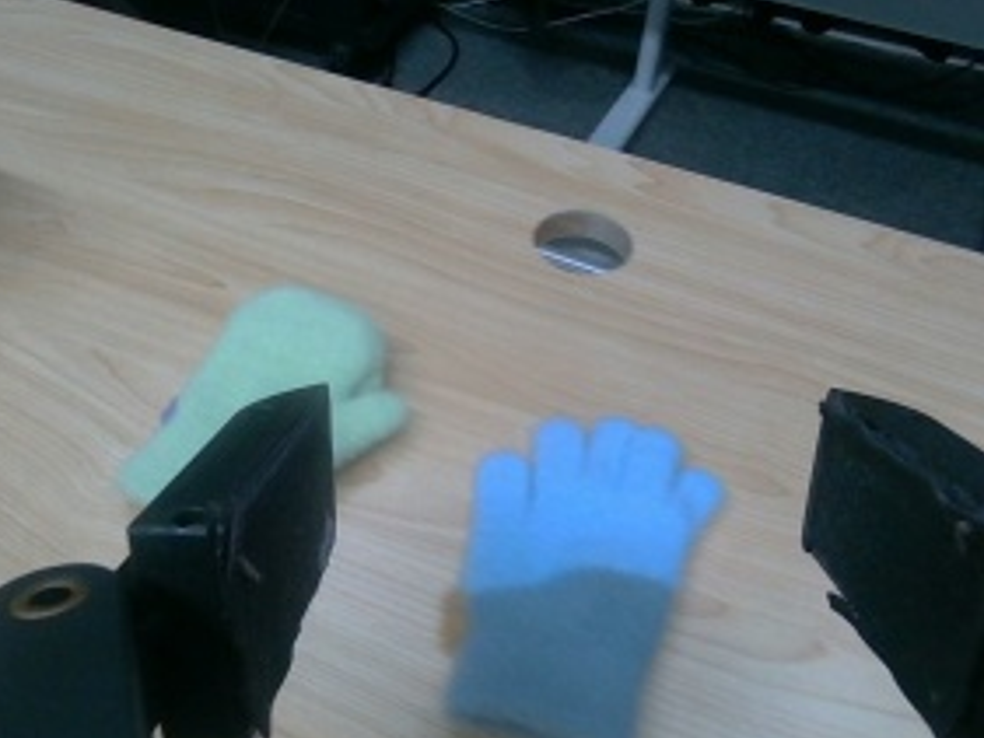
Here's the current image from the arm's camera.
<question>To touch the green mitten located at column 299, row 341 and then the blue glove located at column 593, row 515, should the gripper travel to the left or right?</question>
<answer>right</answer>
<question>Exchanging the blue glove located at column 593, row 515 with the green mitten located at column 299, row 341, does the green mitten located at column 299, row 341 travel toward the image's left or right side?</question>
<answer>right</answer>
